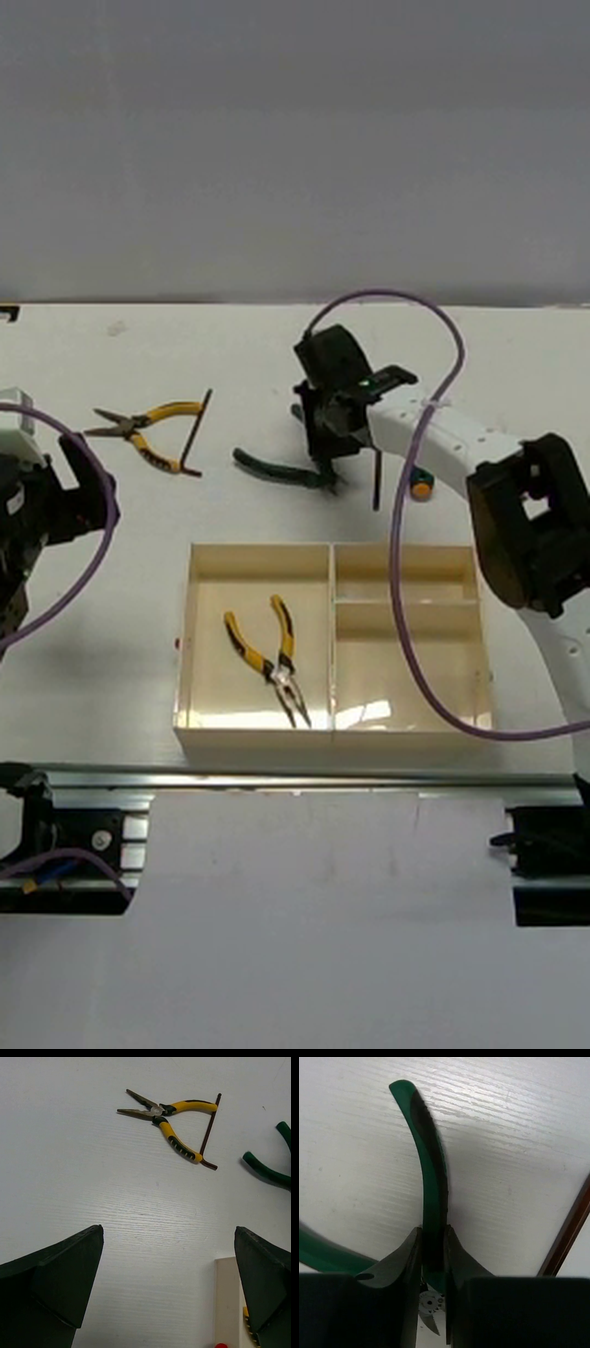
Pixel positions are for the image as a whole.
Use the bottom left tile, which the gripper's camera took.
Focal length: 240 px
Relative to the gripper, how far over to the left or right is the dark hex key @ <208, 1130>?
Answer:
right by 2.3 in
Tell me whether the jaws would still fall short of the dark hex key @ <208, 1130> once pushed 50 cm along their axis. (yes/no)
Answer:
no
